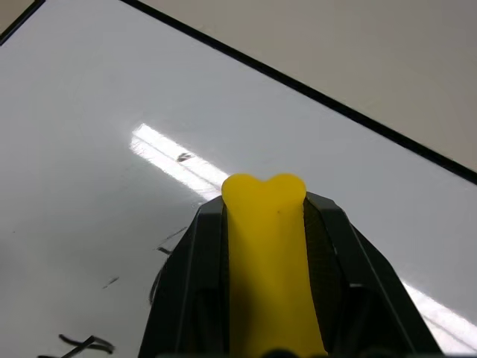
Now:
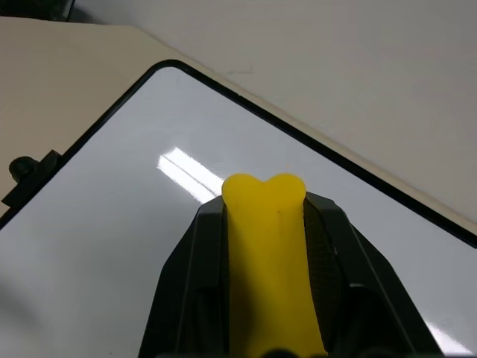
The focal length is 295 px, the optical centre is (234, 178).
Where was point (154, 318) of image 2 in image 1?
on the gripper
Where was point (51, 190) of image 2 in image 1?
out of view
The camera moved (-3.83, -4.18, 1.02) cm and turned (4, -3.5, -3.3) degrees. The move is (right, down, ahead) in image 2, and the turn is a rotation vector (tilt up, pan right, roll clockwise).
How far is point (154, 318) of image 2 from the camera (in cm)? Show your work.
Same point in image 1: it moves with the camera, so can't triangulate
Depth ≈ 5.8 cm
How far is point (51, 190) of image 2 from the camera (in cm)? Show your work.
Same point in image 1: out of view, so can't triangulate
Depth ≈ 14.6 cm
